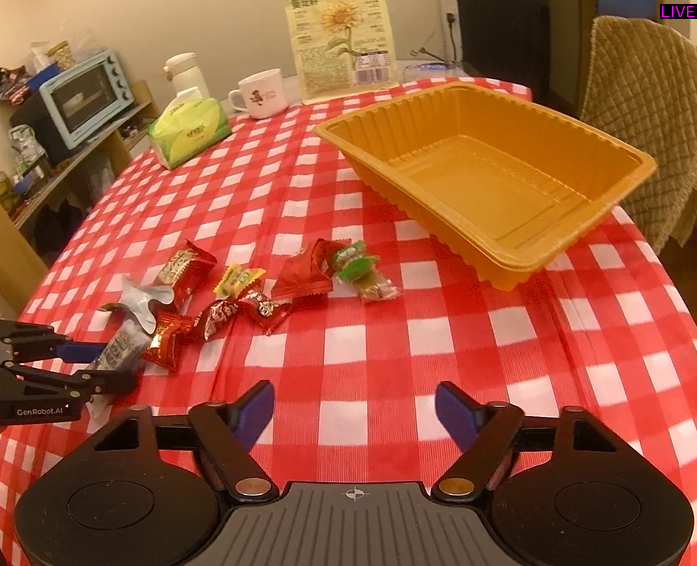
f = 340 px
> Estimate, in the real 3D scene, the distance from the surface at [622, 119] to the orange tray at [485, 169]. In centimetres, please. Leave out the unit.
60.8
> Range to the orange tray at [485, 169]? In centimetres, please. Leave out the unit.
33.6
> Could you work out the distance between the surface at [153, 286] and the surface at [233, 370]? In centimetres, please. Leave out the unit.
12.0
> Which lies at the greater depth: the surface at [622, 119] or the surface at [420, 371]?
surface at [622, 119]
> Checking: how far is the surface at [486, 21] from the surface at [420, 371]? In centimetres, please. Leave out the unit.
101.9
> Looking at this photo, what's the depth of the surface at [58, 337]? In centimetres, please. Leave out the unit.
21.9
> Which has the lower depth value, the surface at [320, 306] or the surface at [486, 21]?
surface at [320, 306]
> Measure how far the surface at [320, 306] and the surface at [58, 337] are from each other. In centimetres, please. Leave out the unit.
23.5
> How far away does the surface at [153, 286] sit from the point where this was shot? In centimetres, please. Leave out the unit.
27.3
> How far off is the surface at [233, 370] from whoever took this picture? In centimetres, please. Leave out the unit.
22.5
